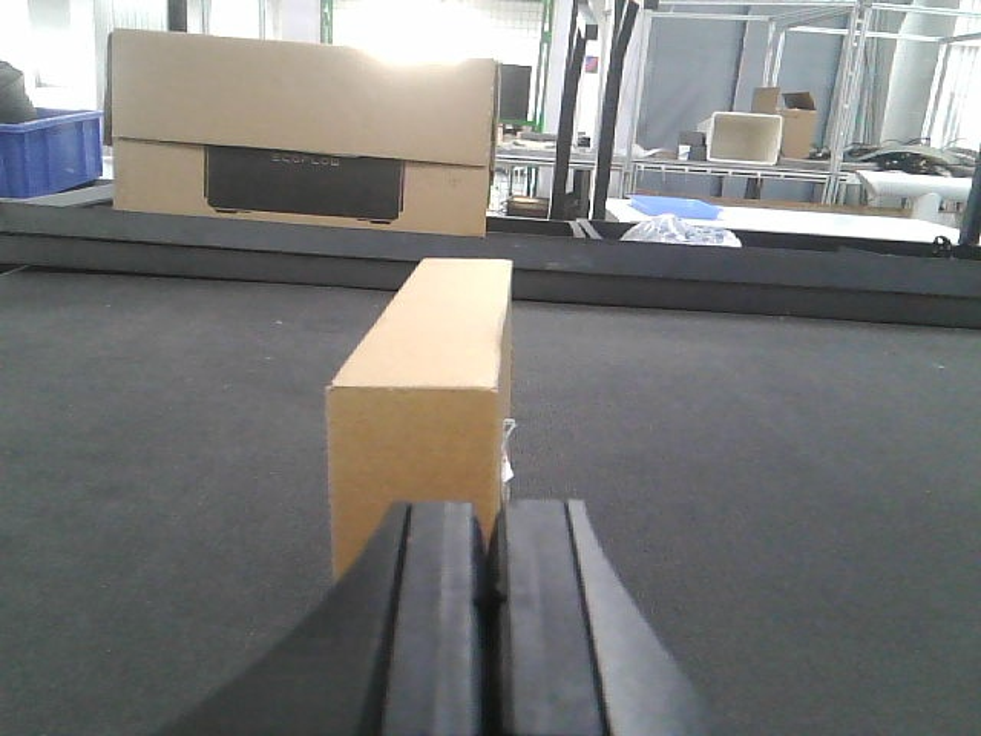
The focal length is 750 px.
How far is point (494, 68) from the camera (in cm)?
94.1
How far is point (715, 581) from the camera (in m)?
0.407
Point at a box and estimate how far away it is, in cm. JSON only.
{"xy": [242, 129], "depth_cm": 93.2}
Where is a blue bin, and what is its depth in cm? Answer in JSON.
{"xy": [52, 152], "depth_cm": 167.5}
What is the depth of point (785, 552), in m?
0.439
